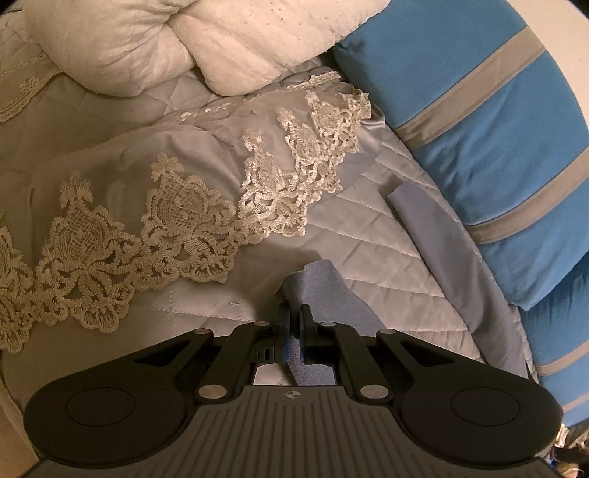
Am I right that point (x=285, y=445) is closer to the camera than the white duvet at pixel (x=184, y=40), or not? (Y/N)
Y
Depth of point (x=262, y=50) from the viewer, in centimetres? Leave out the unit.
22.4
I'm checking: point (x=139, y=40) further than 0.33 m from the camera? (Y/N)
N
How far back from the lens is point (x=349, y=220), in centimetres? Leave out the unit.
26.7
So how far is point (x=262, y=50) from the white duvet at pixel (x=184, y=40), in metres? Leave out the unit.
0.080
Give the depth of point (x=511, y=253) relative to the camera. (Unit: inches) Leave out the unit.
14.3
